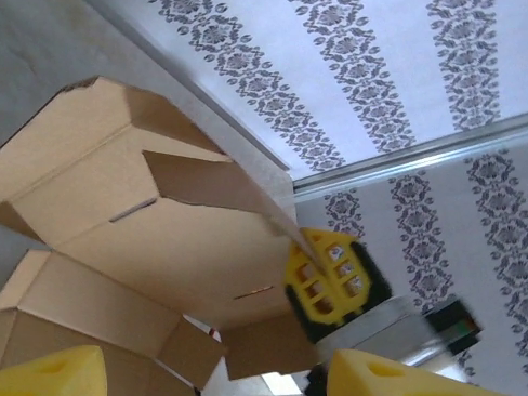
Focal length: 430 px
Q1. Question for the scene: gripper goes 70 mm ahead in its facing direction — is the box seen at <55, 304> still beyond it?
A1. Yes.

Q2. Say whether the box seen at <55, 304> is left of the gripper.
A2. Yes.

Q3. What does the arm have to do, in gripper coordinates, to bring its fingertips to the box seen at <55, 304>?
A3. 112 mm left, 115 mm down and 168 mm forward.

